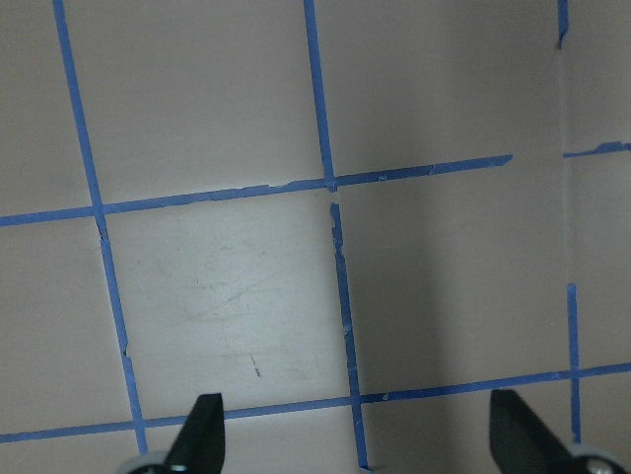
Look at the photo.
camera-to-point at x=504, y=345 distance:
49.9 cm.
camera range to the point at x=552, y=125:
46.2 cm.
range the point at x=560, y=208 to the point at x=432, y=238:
13.5 cm.
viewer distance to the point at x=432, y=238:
48.1 cm.
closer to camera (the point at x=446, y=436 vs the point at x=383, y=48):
The point at x=383, y=48.
